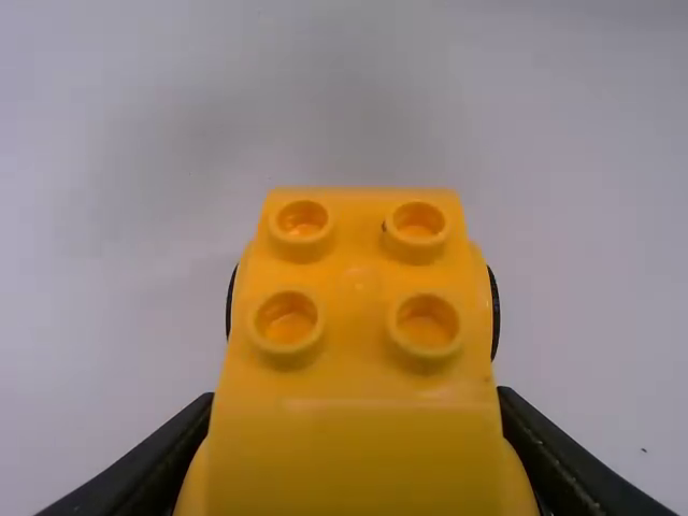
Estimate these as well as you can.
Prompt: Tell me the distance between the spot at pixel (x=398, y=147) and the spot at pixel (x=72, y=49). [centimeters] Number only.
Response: 19

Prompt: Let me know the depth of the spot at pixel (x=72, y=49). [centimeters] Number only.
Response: 22

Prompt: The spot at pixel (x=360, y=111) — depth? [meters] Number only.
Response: 0.19

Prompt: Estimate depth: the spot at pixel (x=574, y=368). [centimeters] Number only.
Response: 11

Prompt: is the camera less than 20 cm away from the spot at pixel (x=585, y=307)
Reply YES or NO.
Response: YES.

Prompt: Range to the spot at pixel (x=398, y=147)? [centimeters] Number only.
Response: 17

